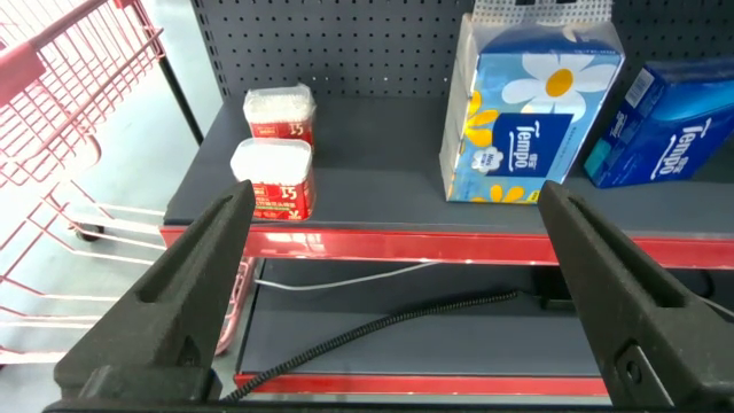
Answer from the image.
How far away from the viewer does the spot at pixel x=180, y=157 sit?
1.340 metres
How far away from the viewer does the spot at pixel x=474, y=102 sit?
0.392 metres
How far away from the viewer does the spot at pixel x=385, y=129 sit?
0.626 metres
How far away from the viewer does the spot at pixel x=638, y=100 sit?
0.452 metres
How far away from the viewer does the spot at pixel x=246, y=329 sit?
0.839 metres
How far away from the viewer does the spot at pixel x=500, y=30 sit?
0.374 metres
